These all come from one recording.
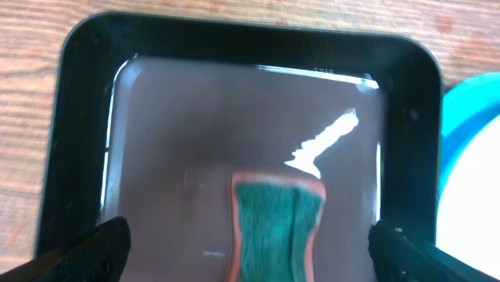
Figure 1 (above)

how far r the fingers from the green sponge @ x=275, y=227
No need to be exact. 4 cm
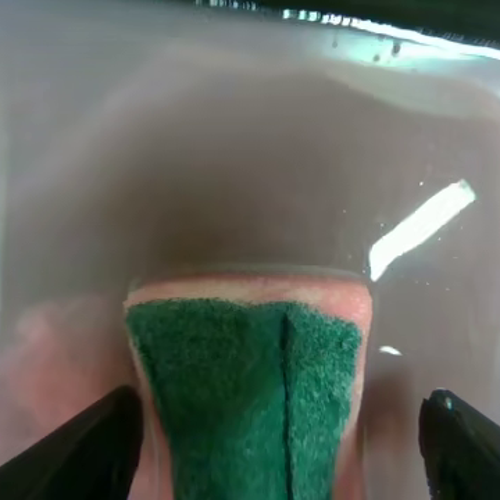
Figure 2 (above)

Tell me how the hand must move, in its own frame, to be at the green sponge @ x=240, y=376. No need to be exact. left: 1 cm, then up: 2 cm, then back: 1 cm
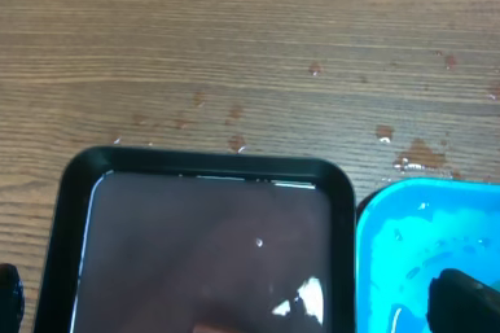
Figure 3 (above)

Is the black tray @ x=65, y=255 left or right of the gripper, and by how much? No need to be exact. left: 10 cm
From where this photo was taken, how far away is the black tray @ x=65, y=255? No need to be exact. 27 cm
